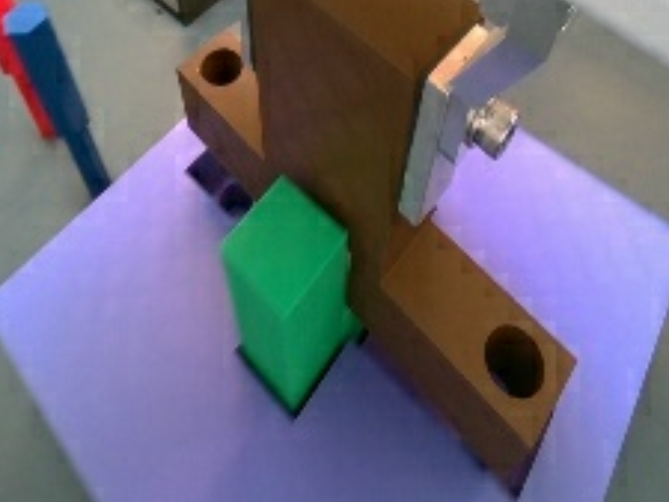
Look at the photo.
Is the green U-shaped block more than 1 inch wide, edge to edge?
yes

